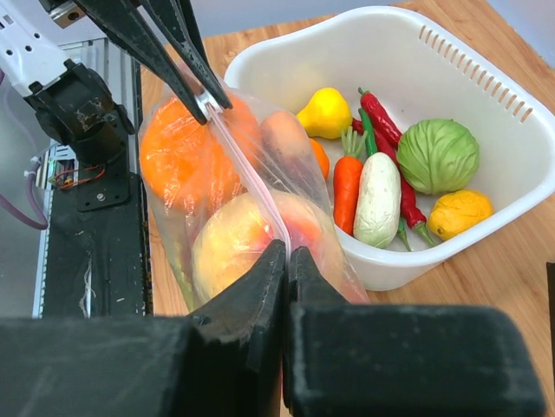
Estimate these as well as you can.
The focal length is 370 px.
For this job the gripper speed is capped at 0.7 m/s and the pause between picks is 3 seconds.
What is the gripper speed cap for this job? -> 0.7 m/s
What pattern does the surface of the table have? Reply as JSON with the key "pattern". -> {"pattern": "wood grain"}
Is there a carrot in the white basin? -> Yes, there is.
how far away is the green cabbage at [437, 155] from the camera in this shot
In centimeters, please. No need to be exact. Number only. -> 43
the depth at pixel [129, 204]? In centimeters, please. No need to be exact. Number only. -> 53
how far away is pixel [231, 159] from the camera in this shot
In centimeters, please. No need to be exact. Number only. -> 20
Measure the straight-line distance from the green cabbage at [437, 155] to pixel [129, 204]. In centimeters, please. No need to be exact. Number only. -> 41
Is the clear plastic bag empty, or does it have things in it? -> It has things in it.
